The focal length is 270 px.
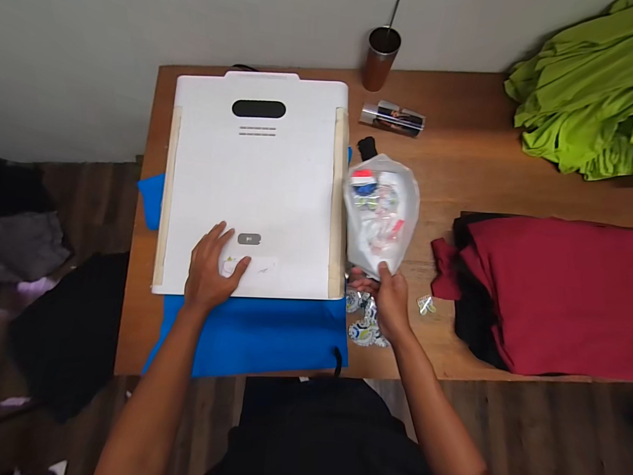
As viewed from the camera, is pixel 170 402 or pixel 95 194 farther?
pixel 95 194

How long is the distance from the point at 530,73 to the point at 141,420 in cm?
115.2

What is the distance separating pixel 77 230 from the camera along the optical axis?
1.56 m

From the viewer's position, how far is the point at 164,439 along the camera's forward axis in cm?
34.4

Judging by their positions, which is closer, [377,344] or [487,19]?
[377,344]

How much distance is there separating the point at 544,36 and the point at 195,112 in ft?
3.20

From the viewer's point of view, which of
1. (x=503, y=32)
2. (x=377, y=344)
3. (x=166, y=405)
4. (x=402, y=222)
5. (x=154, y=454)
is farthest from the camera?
(x=503, y=32)

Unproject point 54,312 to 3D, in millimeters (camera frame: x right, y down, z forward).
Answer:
(-963, 274, 980)

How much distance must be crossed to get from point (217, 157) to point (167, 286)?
0.30m

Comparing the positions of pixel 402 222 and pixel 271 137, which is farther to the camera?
pixel 271 137

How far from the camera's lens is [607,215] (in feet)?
2.54

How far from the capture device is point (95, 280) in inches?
41.17

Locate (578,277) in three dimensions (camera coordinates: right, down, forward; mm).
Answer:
(655, 99, 665)

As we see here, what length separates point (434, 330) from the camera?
710 millimetres

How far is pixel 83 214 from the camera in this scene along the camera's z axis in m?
1.60

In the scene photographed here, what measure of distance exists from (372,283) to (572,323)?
569 millimetres

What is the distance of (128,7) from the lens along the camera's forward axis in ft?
4.97

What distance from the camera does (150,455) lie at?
0.31m

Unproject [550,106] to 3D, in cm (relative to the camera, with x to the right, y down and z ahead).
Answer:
(60.5, -33.8, 68.9)

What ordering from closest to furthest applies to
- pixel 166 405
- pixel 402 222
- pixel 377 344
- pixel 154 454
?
pixel 154 454 → pixel 166 405 → pixel 402 222 → pixel 377 344

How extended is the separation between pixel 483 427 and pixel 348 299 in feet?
4.28

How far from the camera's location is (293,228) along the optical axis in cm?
57.3

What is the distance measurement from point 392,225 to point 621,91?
631 millimetres
